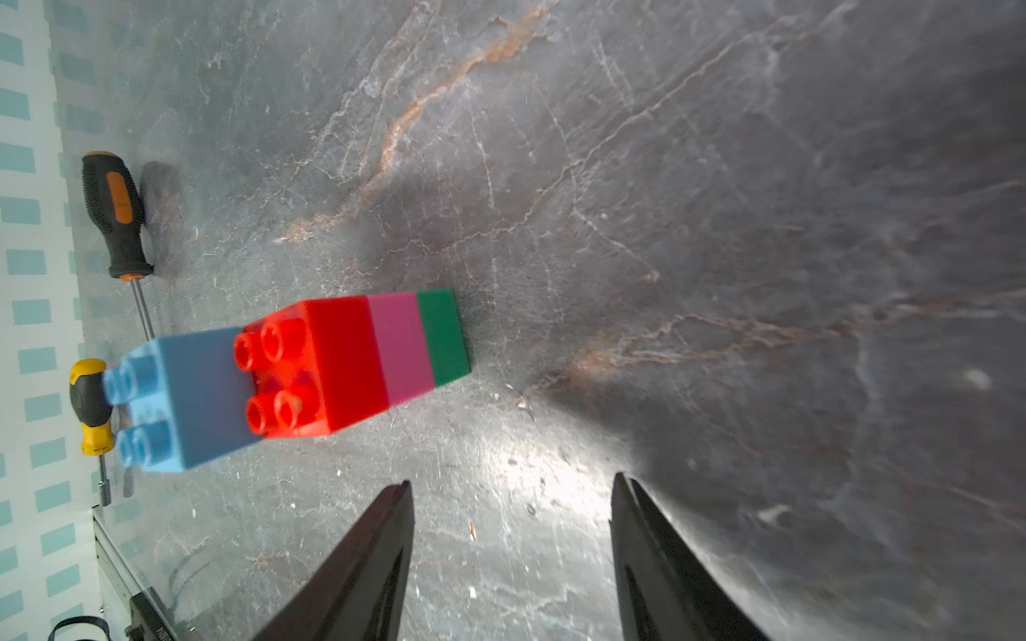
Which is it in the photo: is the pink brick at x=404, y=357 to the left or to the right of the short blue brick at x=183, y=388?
Right
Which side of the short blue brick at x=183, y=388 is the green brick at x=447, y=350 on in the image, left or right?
Right
